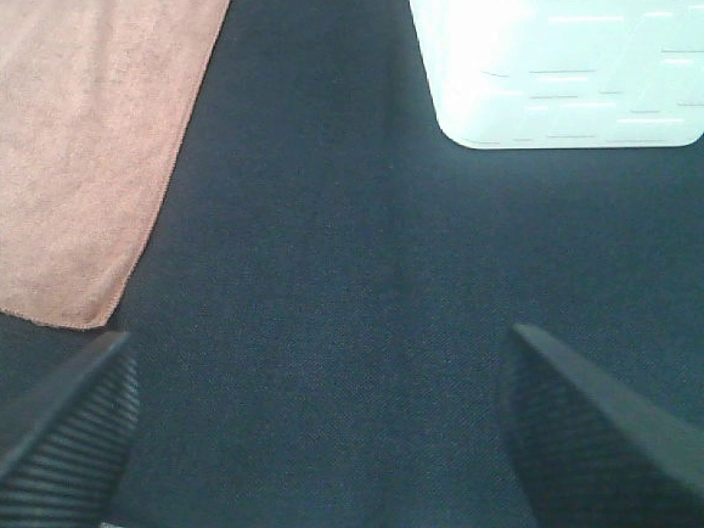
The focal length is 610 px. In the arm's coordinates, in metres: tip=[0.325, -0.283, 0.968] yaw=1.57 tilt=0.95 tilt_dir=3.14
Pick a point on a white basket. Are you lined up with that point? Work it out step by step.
White basket: at (547, 54)
Where the gripper would land if lowered vertically: (302, 523)
Error right in the image: about 0.154 m
Error up in the image: about 0.260 m
Image right, in the arm's axes = (cos(yaw), sin(yaw)) = (cos(1.57), sin(1.57)) = (0.001, 1.000)
Image up, in the arm's axes = (-sin(yaw), cos(yaw)) = (-1.000, 0.001)
Move = error right * image right + error up * image up = 0.154 * (0.001, 1.000) + 0.260 * (-1.000, 0.001) = (-0.260, 0.154) m
New position = tip + move = (0.325, -0.283) + (-0.260, 0.154) = (0.065, -0.129) m
Length of the move = sqrt((-0.260)^2 + 0.154^2) = 0.302 m
Lined up (within 0.02 m)? 0.302 >= 0.02, so no
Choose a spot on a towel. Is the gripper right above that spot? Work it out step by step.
Towel: at (58, 116)
Where the gripper would land if lowered vertically: (302, 523)
Error right in the image: about -0.191 m
Error up in the image: about 0.289 m
Image right, in the arm's axes = (cos(yaw), sin(yaw)) = (cos(1.57), sin(1.57)) = (0.001, 1.000)
Image up, in the arm's axes = (-sin(yaw), cos(yaw)) = (-1.000, 0.001)
Move = error right * image right + error up * image up = -0.191 * (0.001, 1.000) + 0.289 * (-1.000, 0.001) = (-0.289, -0.191) m
New position = tip + move = (0.325, -0.283) + (-0.289, -0.191) = (0.036, -0.474) m
Length of the move = sqrt((-0.289)^2 + (-0.191)^2) = 0.346 m
Lined up (within 0.02 m)? 0.346 >= 0.02, so no
